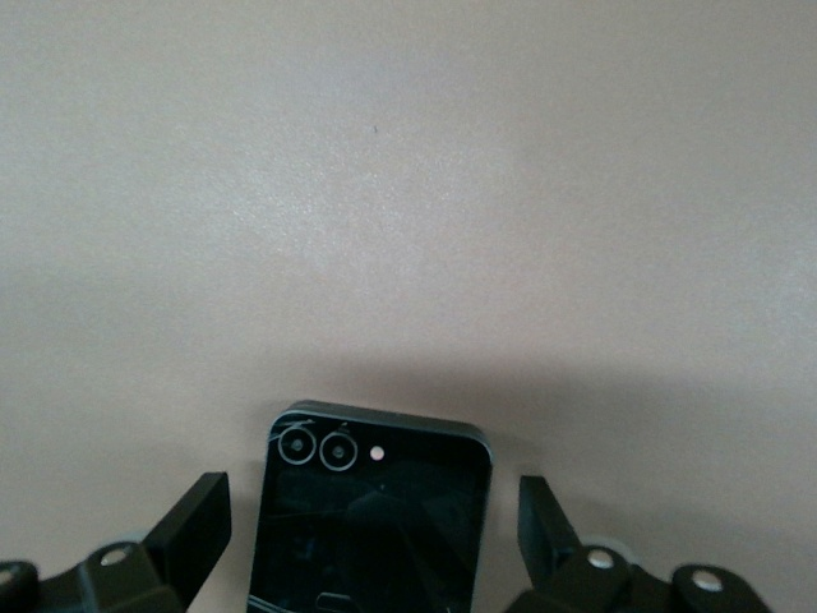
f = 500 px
Please find the distance between the black flip phone at (375, 494) and the gripper's fingertips.
About 0.011m.
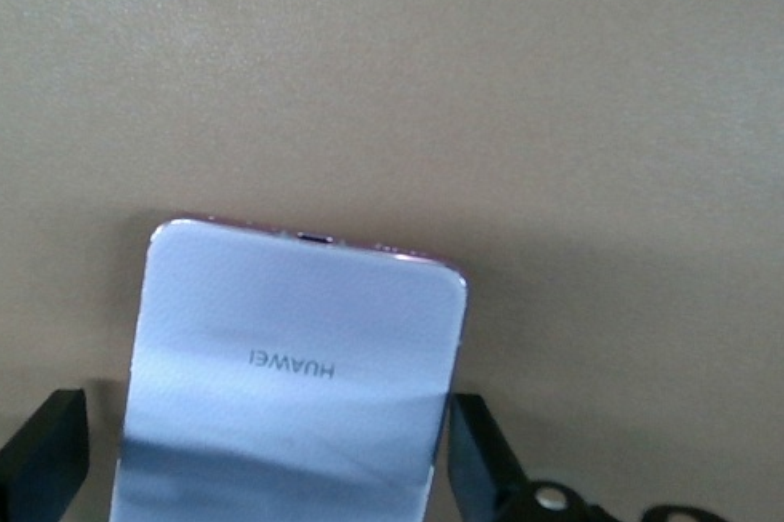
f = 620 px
Please find the distance between the pale lilac-white phone at (295, 356) and the gripper's fingertips.
About 0.033m.
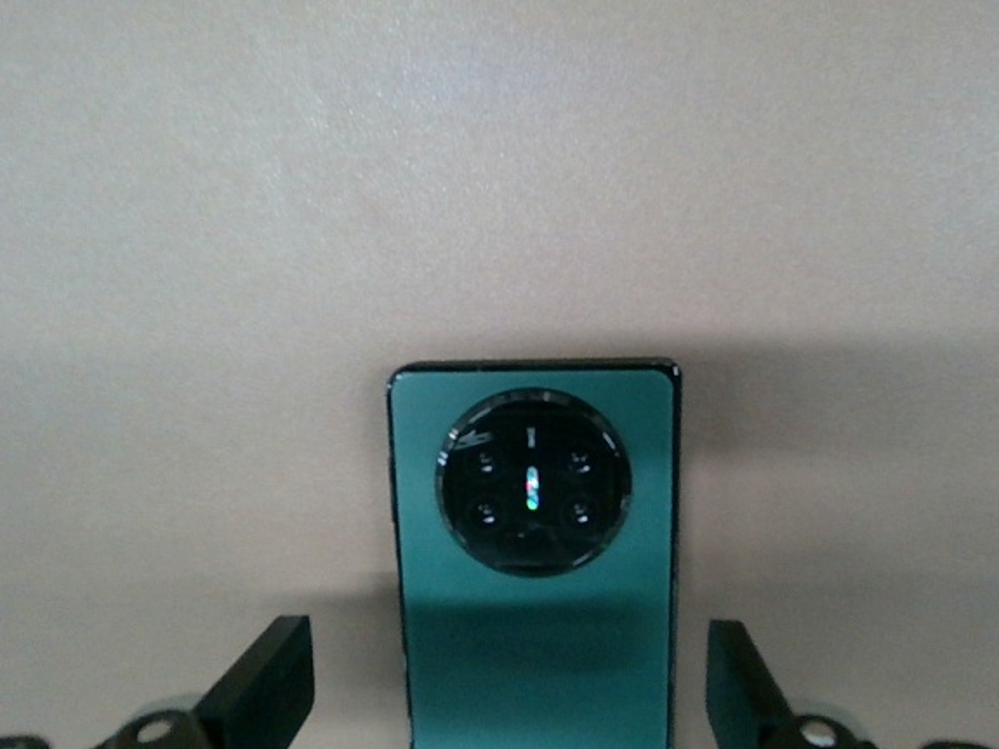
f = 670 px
Please find the distance between the long green phone at (534, 471) and the gripper's fingertips.
About 0.042m.
